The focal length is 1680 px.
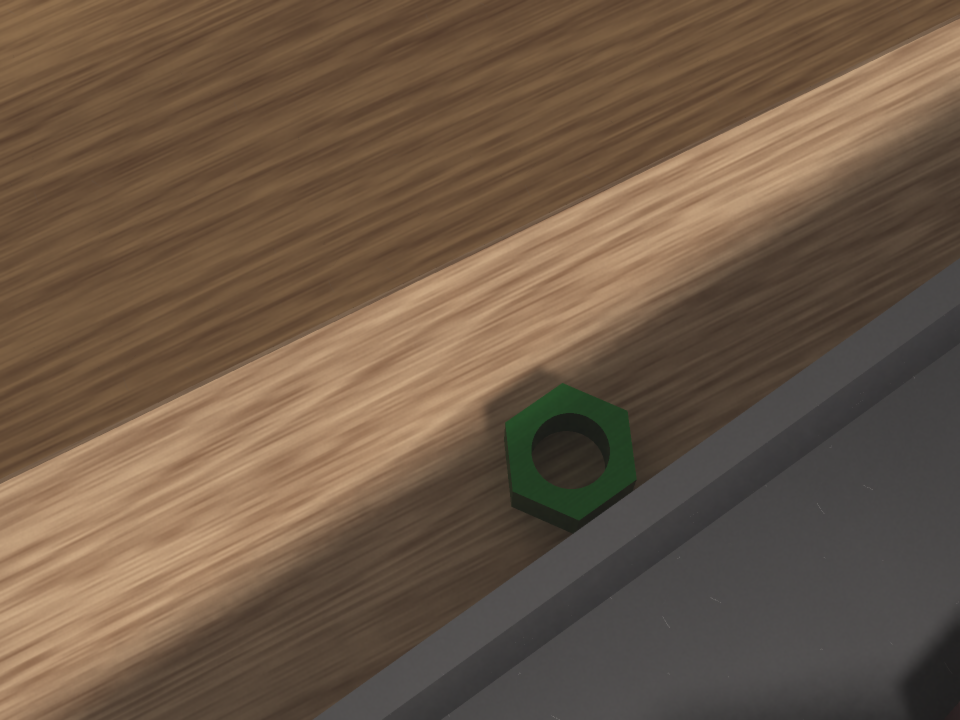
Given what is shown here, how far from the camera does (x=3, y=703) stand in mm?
430

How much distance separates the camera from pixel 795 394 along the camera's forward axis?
1.243ft

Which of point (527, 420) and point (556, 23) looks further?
point (556, 23)

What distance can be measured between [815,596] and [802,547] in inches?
0.52

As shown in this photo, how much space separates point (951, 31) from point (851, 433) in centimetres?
12.9

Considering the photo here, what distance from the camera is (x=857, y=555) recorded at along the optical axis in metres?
0.440

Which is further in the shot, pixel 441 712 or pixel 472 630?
pixel 441 712

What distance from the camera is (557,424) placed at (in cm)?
44.6

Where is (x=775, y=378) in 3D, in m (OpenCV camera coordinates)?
(0.081, 0.005, 0.459)

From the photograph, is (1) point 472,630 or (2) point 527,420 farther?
(2) point 527,420

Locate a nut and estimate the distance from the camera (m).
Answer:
(581, 420), 0.442 m

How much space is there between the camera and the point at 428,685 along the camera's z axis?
358 mm

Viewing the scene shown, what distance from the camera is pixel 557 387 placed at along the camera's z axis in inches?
17.32

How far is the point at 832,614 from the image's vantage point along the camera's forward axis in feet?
1.429

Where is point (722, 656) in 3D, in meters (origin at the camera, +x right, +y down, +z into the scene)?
(0.062, 0.076, 0.432)

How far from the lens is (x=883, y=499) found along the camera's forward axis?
17.53 inches

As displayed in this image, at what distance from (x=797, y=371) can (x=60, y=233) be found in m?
0.963

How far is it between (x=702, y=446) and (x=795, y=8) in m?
1.081
